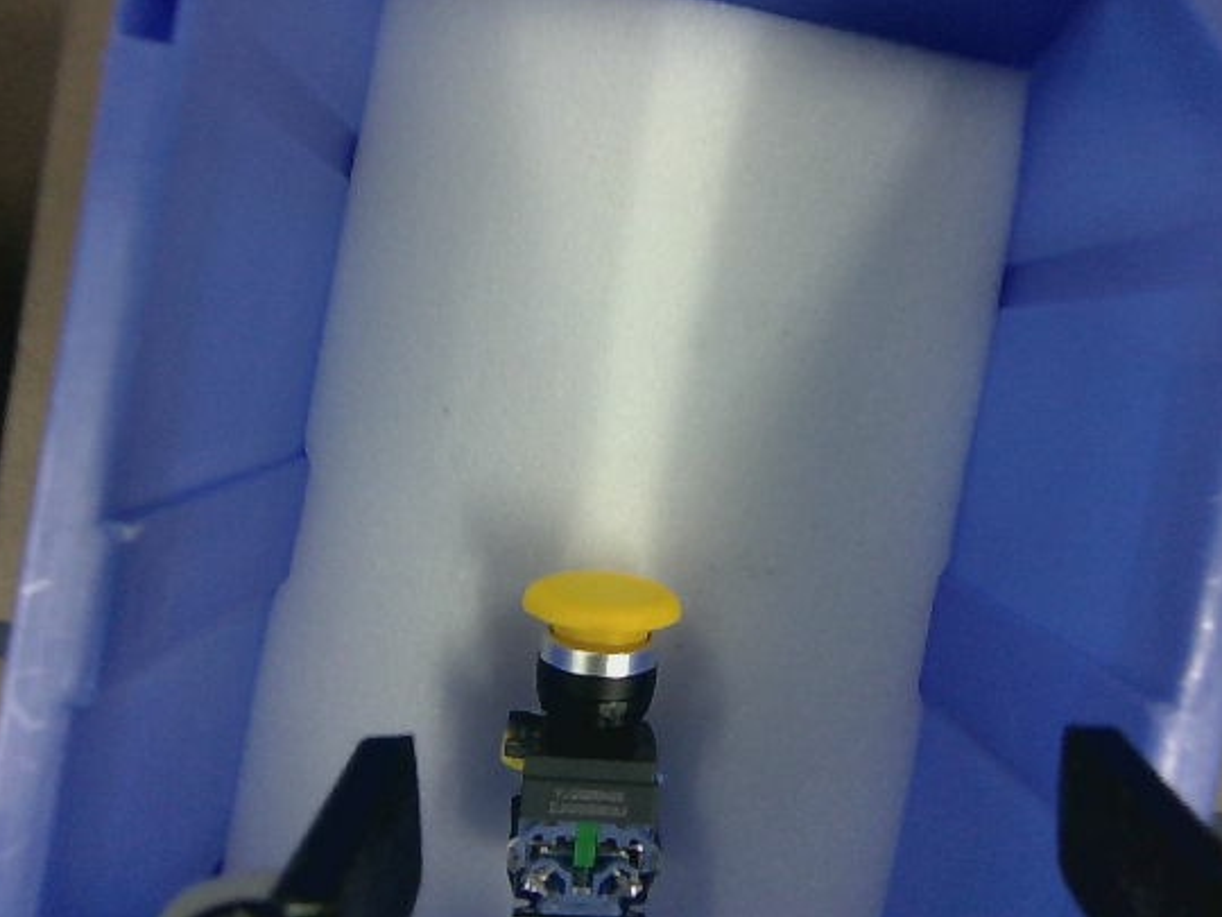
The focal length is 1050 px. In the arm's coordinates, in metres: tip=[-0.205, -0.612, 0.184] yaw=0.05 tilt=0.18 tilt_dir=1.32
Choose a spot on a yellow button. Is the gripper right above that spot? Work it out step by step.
Yellow button: at (598, 612)
Where the gripper would land: (678, 618)
Offset right in the picture ≈ -0.021 m
Offset up in the picture ≈ 0.004 m
Picture right, in the arm's axes = (cos(yaw), sin(yaw)) = (cos(0.05), sin(0.05)) = (0.999, 0.050)
Picture up, in the arm's axes = (-sin(yaw), cos(yaw)) = (-0.050, 0.999)
Move = offset right * picture right + offset up * picture up = -0.021 * (0.999, 0.050) + 0.004 * (-0.050, 0.999) = (-0.021, 0.003) m
Target = tip + move = (-0.205, -0.612) + (-0.021, 0.003) = (-0.226, -0.609) m
Distance to move = sqrt((-0.021)^2 + 0.003^2) = 0.021 m
Lined up (within 0.02 m)? 0.021 >= 0.02, so no
